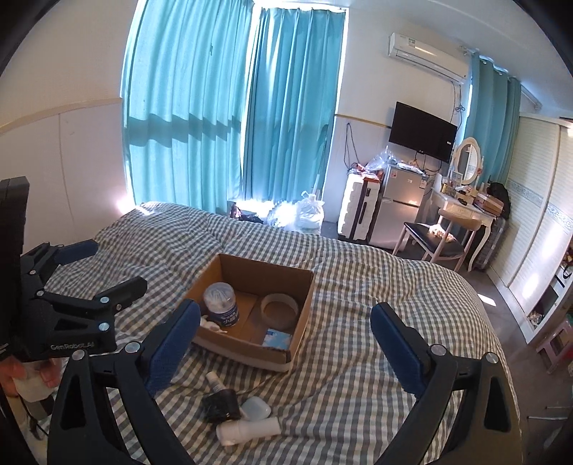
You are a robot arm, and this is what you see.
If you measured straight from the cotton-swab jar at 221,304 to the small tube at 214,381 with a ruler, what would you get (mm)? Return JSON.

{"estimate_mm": 151}

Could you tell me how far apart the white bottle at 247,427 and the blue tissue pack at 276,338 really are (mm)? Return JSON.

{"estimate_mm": 189}

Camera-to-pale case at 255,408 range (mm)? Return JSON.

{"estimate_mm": 291}

